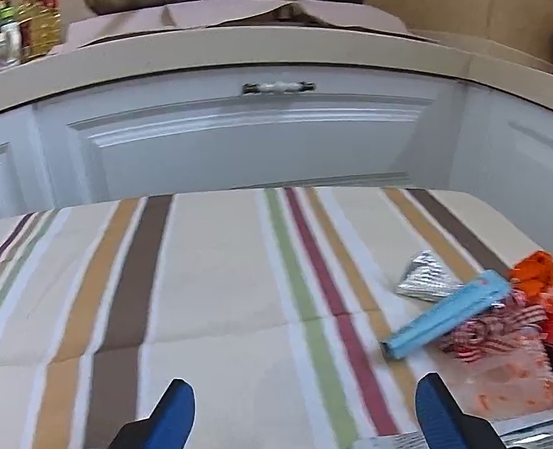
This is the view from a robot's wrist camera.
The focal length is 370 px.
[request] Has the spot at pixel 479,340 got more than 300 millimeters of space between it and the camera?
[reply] no
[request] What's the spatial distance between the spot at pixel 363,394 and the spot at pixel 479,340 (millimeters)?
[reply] around 72 millimeters
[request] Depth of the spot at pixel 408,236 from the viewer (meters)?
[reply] around 0.315 meters
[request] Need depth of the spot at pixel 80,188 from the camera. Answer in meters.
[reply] around 0.561 meters
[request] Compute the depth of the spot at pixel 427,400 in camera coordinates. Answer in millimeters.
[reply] around 97 millimeters
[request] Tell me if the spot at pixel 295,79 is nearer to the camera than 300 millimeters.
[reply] no
